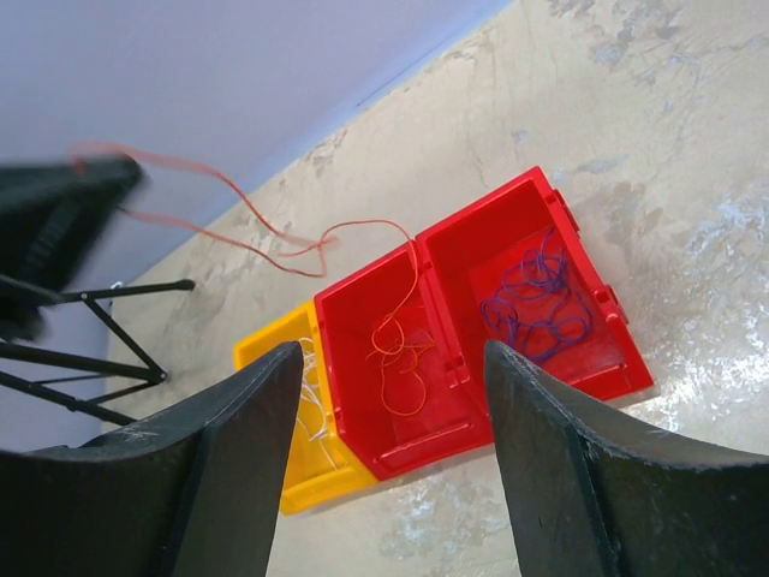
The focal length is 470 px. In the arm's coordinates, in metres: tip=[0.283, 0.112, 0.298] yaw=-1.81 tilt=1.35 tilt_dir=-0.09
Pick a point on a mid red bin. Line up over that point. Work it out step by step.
Mid red bin: pixel (393, 444)
Where the gripper would land: (605, 443)
Error right in the picture ≈ -0.185 m
Error up in the picture ≈ 0.012 m
Picture right, in the arm's axes = (cos(yaw), sin(yaw)) = (cos(-1.81), sin(-1.81)) = (-0.237, -0.972)
Picture up, in the arm's axes = (-sin(yaw), cos(yaw)) = (0.972, -0.237)
Move = error right × picture right + error up × picture up = -0.185 × (-0.237, -0.972) + 0.012 × (0.972, -0.237) = (0.056, 0.177) m
New position = tip + move = (0.283, 0.112) + (0.056, 0.177) = (0.339, 0.289) m
Distance to move = √(0.056² + 0.177²) = 0.186 m
Lined up before moving (within 0.02 m)? 0.186 ≥ 0.02, so no
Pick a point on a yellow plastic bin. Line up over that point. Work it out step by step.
Yellow plastic bin: pixel (314, 486)
Where the gripper would land: (605, 443)
Error right in the picture ≈ -0.255 m
Error up in the picture ≈ -0.024 m
Picture right, in the arm's axes = (cos(yaw), sin(yaw)) = (cos(-1.81), sin(-1.81)) = (-0.237, -0.972)
Picture up, in the arm's axes = (-sin(yaw), cos(yaw)) = (0.972, -0.237)
Move = error right × picture right + error up × picture up = -0.255 × (-0.237, -0.972) + (-0.024) × (0.972, -0.237) = (0.037, 0.254) m
New position = tip + move = (0.283, 0.112) + (0.037, 0.254) = (0.320, 0.366) m
Distance to move = √(0.037² + 0.254²) = 0.257 m
Lined up before moving (within 0.02 m)? 0.257 ≥ 0.02, so no
